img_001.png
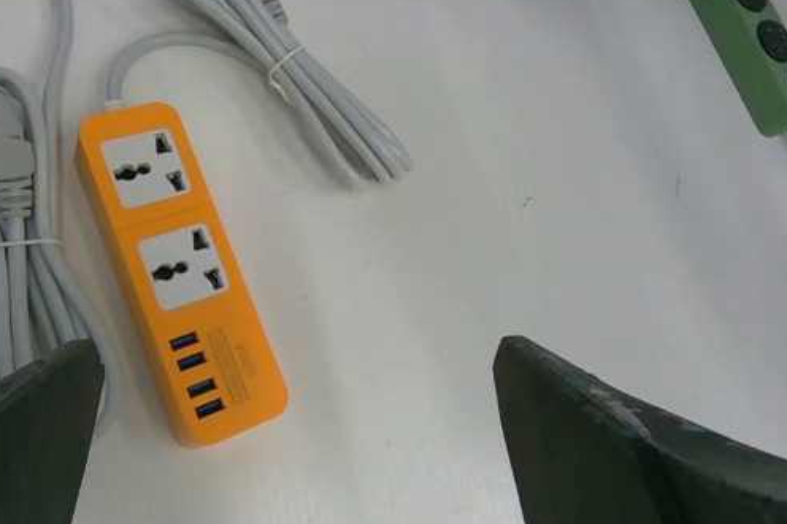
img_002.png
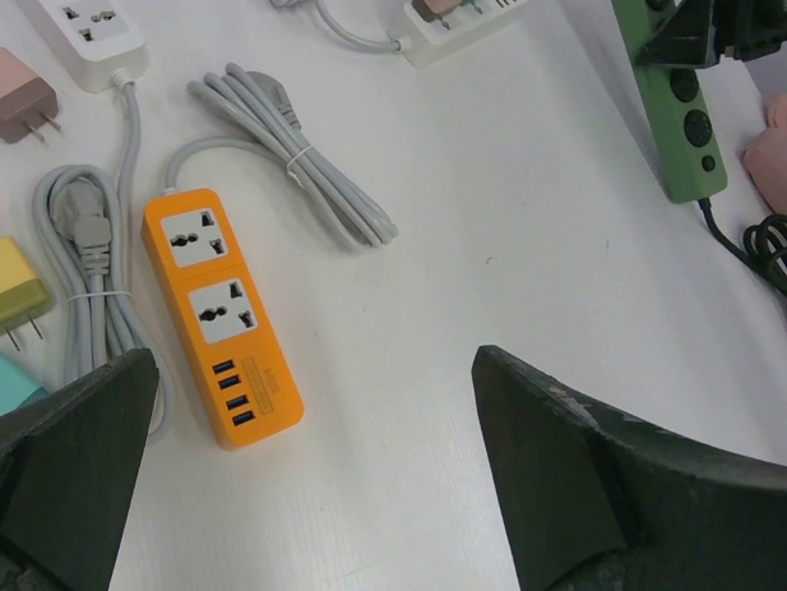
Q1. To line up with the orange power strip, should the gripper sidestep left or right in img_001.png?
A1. left

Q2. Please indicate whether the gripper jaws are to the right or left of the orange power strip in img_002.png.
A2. right

